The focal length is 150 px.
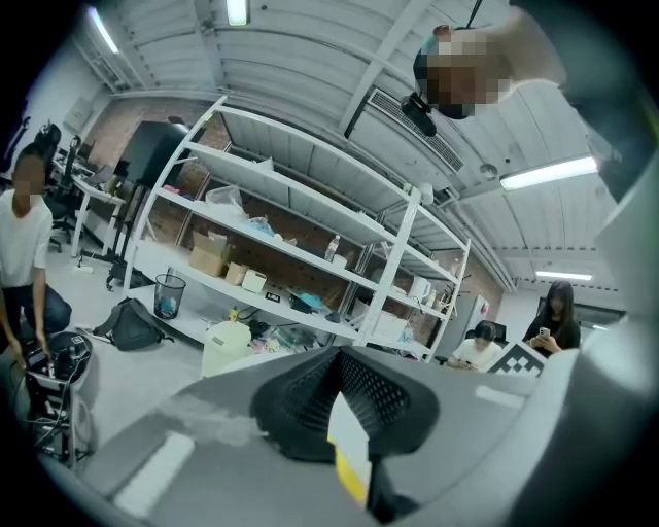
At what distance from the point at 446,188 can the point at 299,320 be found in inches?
89.17

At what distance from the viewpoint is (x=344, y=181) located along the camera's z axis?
1.405 metres

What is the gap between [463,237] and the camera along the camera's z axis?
2.163 m

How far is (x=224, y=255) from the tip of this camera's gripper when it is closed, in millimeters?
1136

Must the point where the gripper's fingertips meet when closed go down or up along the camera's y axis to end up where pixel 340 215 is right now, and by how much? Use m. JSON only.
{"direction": "up", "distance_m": 0.458}

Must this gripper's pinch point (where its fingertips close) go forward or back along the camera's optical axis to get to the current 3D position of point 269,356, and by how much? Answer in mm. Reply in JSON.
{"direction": "forward", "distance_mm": 283}

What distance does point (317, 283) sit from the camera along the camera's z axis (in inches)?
65.39

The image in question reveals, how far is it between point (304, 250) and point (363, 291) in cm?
100.9

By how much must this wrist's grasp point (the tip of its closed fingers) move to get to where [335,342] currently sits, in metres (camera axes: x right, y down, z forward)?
(0.018, 0.795, 1.531)

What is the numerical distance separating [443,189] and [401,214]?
84.5 centimetres

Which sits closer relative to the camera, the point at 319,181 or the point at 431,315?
the point at 319,181

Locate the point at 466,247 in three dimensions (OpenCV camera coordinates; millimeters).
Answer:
(1536, -221, 1451)

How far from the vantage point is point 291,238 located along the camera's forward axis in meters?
1.575

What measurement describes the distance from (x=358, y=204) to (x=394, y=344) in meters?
1.495

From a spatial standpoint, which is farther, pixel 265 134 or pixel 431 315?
pixel 431 315

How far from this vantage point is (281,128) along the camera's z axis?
2.972ft

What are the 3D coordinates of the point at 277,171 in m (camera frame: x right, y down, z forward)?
(-0.598, -1.033, 1.474)

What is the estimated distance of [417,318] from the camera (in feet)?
6.739

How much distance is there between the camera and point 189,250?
1.282 m

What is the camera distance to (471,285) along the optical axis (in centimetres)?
243.4

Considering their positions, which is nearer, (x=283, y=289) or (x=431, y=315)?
(x=283, y=289)

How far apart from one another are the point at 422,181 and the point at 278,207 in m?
1.780

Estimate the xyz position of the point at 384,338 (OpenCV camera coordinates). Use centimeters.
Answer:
(44.1, 61.0, 122.2)

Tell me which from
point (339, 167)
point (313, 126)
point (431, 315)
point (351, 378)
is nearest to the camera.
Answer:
point (351, 378)

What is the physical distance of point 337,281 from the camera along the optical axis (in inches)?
67.67

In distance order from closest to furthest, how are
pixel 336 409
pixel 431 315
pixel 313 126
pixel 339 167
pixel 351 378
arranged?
pixel 351 378, pixel 336 409, pixel 339 167, pixel 313 126, pixel 431 315

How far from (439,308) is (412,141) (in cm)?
181.2
